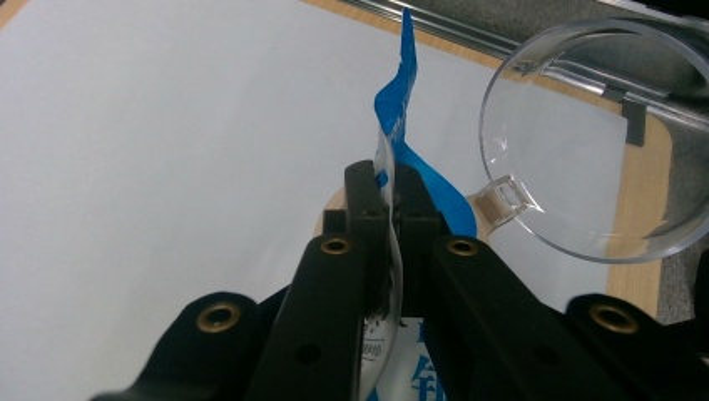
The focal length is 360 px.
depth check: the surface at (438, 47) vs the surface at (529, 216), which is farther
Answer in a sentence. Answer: The more distant is the surface at (438, 47).
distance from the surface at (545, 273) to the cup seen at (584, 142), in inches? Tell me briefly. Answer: approx 4.6 inches
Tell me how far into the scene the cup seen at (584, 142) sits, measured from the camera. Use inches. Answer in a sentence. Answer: I'd say 11.6 inches.
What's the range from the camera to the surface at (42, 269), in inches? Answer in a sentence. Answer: That's 9.2 inches.
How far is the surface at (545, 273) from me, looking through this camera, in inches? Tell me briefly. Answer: Depth: 10.1 inches.
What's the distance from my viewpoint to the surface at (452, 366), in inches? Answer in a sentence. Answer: The camera is 2.8 inches from the surface at (452, 366).
